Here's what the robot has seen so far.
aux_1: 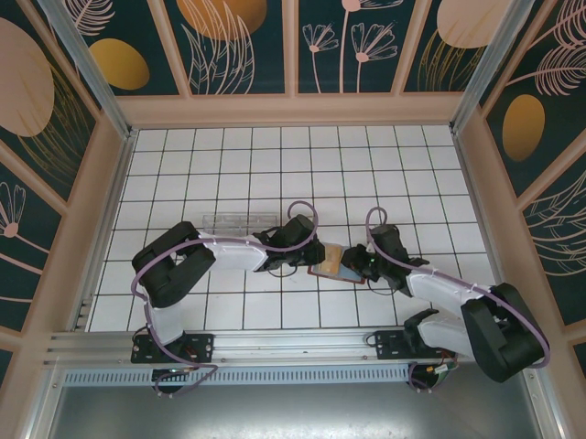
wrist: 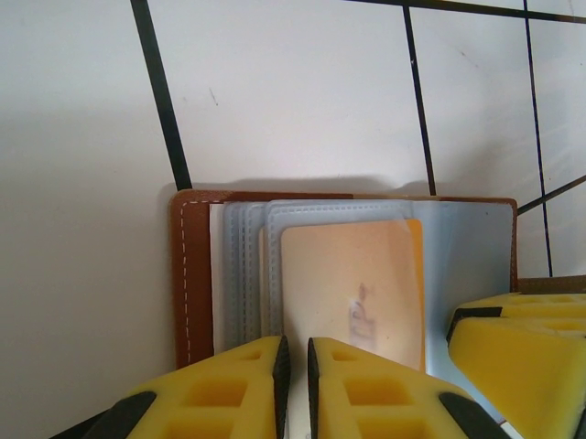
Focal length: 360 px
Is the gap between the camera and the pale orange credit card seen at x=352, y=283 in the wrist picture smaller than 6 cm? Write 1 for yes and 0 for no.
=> 0
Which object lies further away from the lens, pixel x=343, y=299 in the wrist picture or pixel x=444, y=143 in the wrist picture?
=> Pixel x=444, y=143 in the wrist picture.
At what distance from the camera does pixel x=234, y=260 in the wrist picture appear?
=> 9.1 cm.
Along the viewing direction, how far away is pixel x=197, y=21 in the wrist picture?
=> 9.3 cm.
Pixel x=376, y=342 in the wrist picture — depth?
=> 11.2 cm.
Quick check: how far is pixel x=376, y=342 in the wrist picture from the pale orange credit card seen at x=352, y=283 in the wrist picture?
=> 2.1 cm.
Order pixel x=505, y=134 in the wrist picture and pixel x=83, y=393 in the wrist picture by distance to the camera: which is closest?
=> Pixel x=83, y=393 in the wrist picture.
